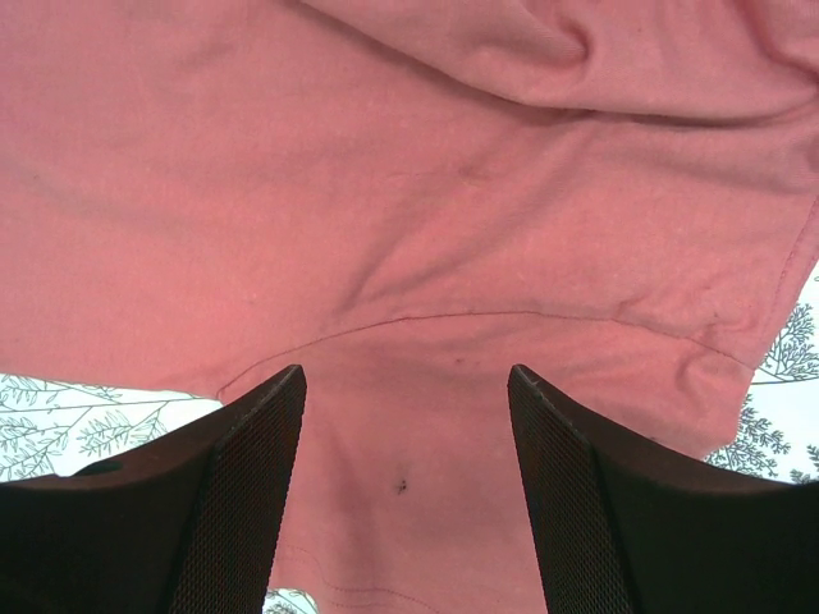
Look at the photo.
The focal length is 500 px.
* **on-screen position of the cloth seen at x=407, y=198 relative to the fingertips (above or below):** above
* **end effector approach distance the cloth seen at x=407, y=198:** 9.0 centimeters
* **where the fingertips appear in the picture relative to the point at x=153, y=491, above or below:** above
